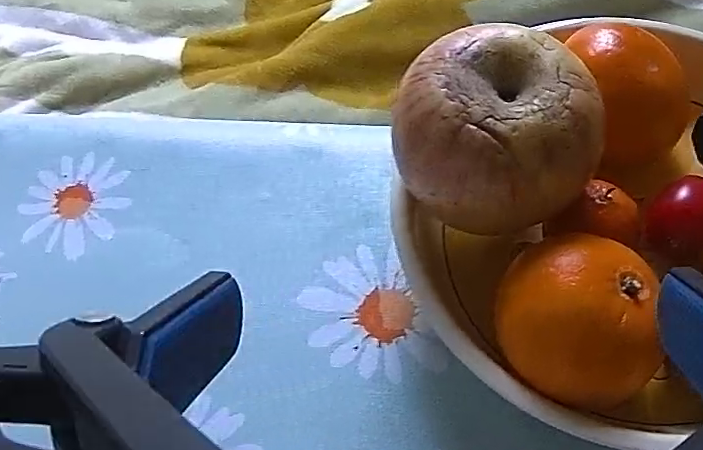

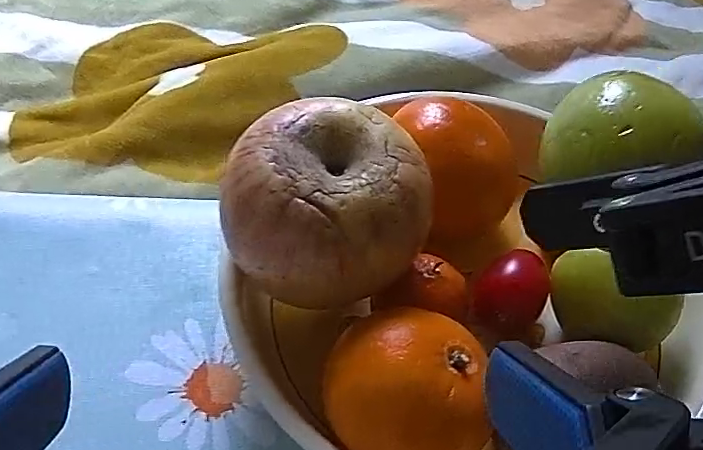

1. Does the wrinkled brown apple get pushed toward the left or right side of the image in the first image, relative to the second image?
right
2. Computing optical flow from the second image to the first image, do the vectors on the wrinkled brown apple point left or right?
right
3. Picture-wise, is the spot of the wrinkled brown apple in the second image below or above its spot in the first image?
below
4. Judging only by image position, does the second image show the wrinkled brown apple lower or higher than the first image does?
lower
